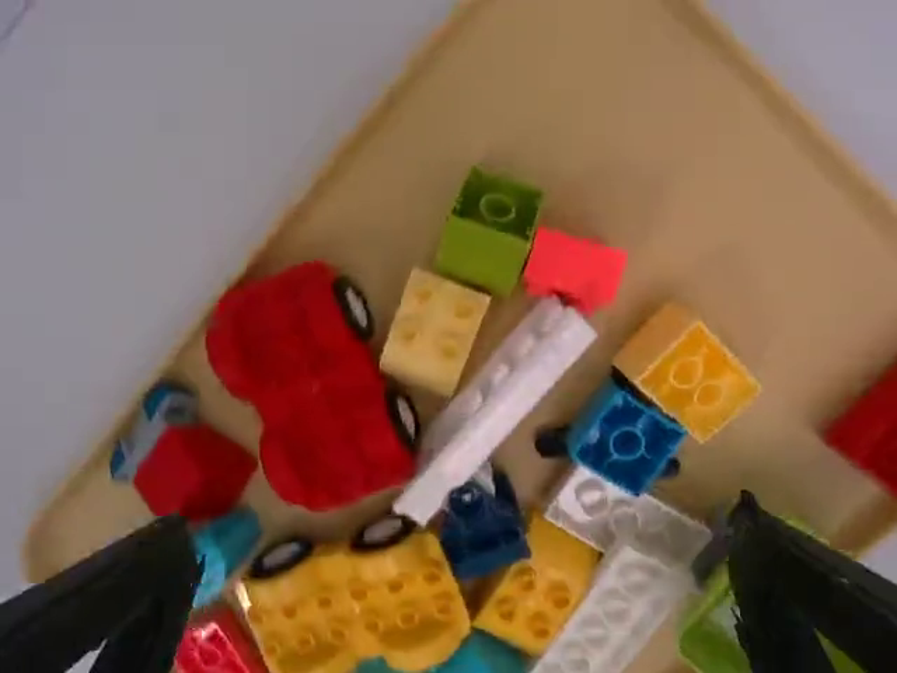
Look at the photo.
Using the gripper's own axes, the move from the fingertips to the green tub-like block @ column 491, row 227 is 0.4 inches to the right, 0.9 inches up and 5.1 inches forward.
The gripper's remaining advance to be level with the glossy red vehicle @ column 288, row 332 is 4.8 inches.
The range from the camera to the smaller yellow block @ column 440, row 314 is 8.2 inches.
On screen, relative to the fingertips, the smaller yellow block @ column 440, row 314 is higher.
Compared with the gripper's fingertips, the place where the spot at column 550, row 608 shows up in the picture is lower.
